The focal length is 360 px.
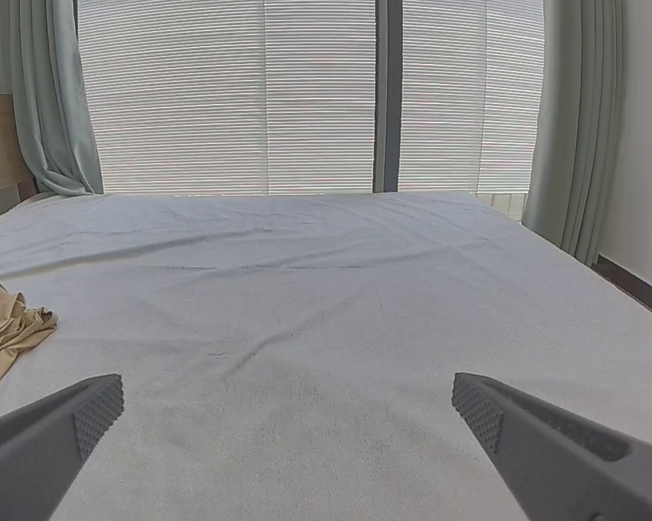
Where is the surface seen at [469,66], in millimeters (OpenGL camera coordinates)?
(654, 822, -1371)

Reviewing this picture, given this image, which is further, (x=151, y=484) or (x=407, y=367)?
(x=407, y=367)

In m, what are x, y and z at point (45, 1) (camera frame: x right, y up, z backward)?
(-1.153, 1.031, -0.943)

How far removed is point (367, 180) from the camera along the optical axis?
1.633 meters

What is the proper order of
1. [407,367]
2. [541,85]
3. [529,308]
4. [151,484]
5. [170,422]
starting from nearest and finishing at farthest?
[151,484] → [170,422] → [407,367] → [529,308] → [541,85]

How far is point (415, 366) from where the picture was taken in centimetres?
53.5

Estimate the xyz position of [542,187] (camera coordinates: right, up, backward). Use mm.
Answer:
(980, 294, -1459)

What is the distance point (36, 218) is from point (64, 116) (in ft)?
1.547

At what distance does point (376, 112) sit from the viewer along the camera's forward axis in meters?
1.479

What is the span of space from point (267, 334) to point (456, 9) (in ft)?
4.977

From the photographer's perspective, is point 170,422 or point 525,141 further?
point 525,141

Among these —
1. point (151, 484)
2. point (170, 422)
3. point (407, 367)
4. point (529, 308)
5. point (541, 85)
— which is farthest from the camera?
point (541, 85)

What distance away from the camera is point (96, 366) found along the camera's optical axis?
0.491m

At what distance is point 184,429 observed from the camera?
417 millimetres

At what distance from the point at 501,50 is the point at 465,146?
1.550ft

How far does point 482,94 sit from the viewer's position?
4.676 ft

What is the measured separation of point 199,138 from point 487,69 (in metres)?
1.333

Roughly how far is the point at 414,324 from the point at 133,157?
56.06 inches

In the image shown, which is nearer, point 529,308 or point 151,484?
point 151,484

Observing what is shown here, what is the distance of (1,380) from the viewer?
41.8cm

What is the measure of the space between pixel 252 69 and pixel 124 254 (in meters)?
0.985

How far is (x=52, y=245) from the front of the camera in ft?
2.819

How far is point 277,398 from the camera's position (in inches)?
18.65
